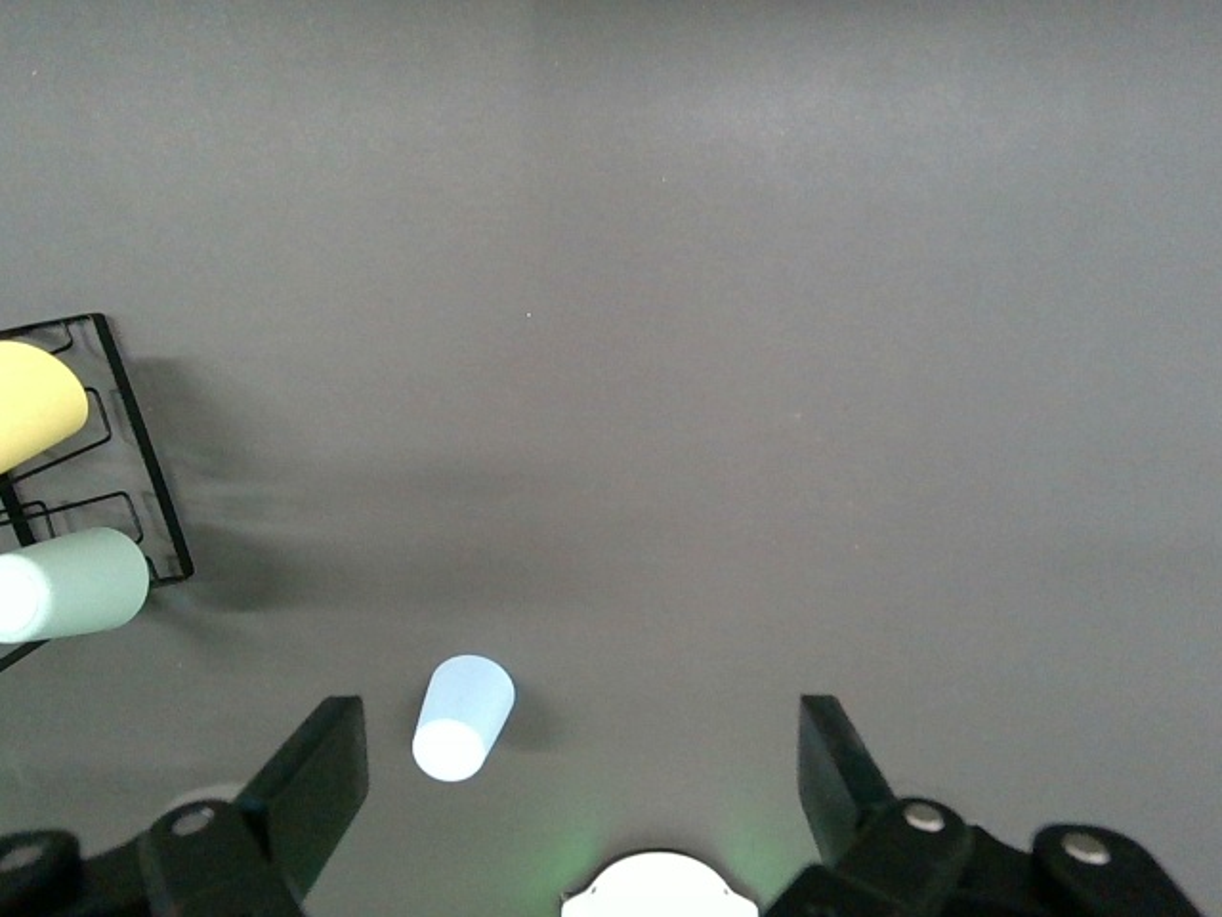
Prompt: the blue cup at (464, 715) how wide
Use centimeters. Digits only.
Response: 7

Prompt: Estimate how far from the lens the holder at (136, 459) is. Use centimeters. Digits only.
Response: 61

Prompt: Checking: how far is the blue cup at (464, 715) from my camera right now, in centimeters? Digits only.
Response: 58

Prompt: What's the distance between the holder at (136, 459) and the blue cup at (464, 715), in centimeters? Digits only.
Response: 34

